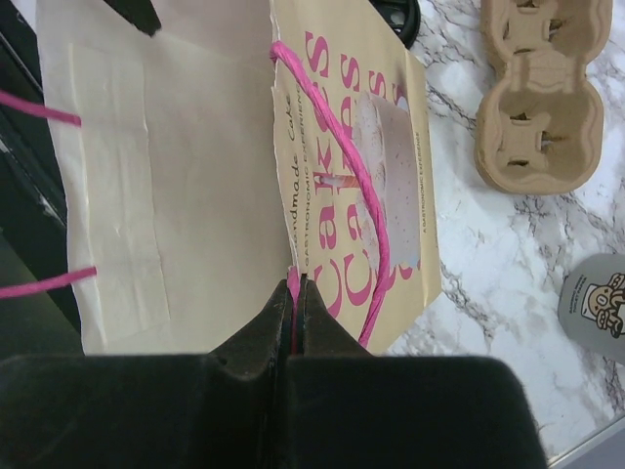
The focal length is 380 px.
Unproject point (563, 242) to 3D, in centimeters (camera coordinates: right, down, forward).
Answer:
(26.5, 0.7, 40.5)

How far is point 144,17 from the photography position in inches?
6.34

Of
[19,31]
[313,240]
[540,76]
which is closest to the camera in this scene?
[313,240]

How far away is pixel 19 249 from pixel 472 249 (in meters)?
0.492

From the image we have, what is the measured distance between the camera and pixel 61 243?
41.3cm

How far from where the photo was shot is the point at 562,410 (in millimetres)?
417

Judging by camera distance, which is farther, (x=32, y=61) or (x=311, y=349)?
(x=32, y=61)

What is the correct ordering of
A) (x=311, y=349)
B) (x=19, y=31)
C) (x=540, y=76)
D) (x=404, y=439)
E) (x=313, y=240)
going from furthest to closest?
(x=19, y=31) → (x=540, y=76) → (x=313, y=240) → (x=311, y=349) → (x=404, y=439)

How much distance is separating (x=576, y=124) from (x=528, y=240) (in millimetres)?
123

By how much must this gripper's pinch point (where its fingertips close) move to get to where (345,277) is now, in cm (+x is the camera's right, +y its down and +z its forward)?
(2.0, 0.0, 3.4)

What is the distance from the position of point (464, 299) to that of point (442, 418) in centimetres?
41.2

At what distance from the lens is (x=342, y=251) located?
0.589 ft

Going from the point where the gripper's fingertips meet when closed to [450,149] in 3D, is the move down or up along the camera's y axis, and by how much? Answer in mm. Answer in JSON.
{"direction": "up", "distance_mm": 110}

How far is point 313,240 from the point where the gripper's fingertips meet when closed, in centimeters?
1.9

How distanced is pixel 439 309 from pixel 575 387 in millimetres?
174

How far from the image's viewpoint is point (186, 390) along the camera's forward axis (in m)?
0.033

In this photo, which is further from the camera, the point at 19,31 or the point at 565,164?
the point at 19,31

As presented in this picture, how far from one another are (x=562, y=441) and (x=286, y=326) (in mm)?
473

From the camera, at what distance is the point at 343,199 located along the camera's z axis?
183 mm

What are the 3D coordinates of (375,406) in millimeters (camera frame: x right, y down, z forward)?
(5, 14, 31)

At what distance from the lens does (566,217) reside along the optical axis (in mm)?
403

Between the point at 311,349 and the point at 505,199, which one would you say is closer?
the point at 311,349

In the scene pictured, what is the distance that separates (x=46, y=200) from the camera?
411 mm

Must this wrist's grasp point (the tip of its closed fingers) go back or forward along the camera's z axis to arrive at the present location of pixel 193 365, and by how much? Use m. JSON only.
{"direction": "back", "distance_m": 0.115}

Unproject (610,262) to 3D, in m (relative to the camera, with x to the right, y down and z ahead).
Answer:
(0.290, 0.025, 0.372)

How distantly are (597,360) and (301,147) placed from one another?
17.36 inches

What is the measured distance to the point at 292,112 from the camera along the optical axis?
0.149 m
